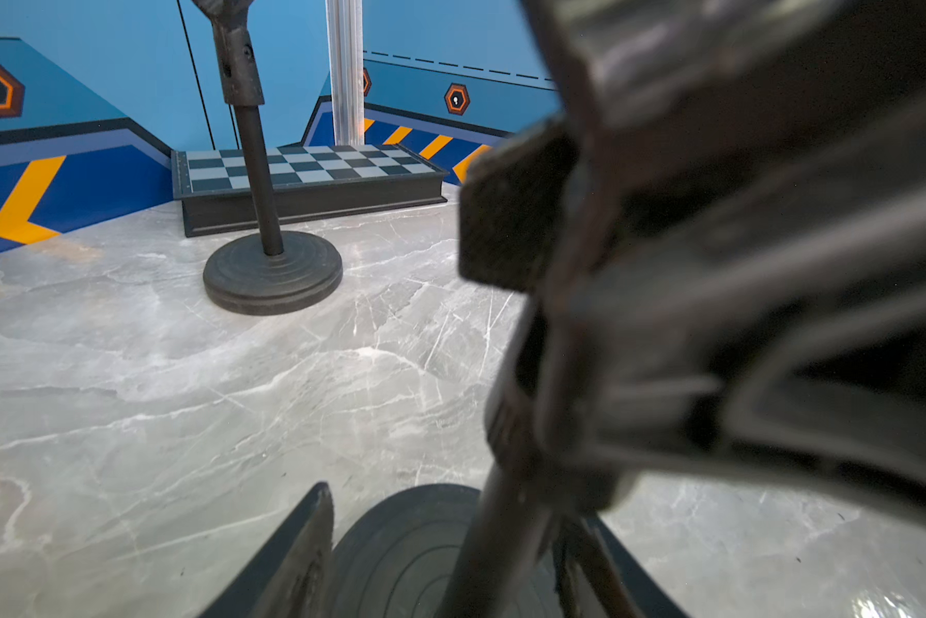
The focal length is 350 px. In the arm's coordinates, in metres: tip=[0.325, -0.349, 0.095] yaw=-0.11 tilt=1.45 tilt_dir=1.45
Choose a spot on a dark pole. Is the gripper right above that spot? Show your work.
Dark pole: pixel (249, 119)
Going straight down, the gripper lands at: (426, 591)
Offset right in the picture ≈ -0.145 m
Offset up in the picture ≈ 0.222 m
Picture right, in the arm's axes = (cos(yaw), sin(yaw)) = (cos(-0.11), sin(-0.11)) = (0.994, -0.110)
Picture up, in the arm's axes = (-sin(yaw), cos(yaw)) = (0.110, 0.994)
Move = offset right × picture right + offset up × picture up = -0.145 × (0.994, -0.110) + 0.222 × (0.110, 0.994) = (-0.120, 0.237) m
Goal = tip + move = (0.325, -0.349) + (-0.120, 0.237) = (0.205, -0.112) m
Distance to move = √((-0.120)² + 0.237²) = 0.266 m
Lined up (within 0.02 m)? 0.266 ≥ 0.02, so no
